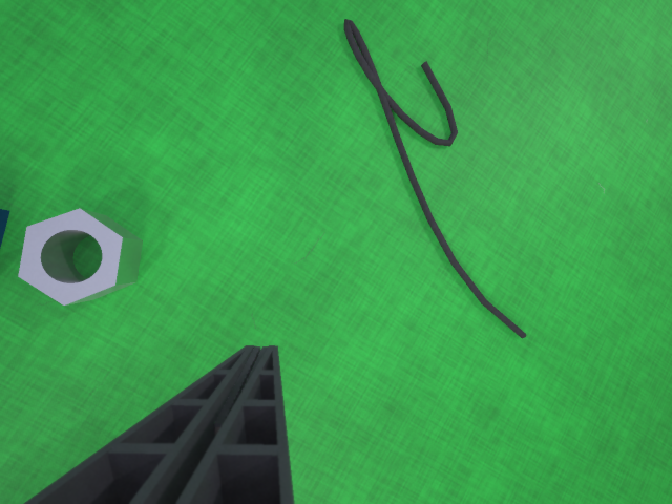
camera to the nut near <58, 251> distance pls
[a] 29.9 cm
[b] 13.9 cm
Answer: [b]
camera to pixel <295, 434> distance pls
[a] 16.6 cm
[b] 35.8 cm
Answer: [a]
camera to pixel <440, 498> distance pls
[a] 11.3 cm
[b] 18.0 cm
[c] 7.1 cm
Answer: [b]
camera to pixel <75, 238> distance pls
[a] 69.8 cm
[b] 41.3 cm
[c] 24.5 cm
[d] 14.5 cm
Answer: [d]
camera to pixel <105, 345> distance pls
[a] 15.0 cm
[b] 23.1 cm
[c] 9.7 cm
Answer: [a]
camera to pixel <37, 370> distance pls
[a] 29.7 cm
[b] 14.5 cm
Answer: [b]
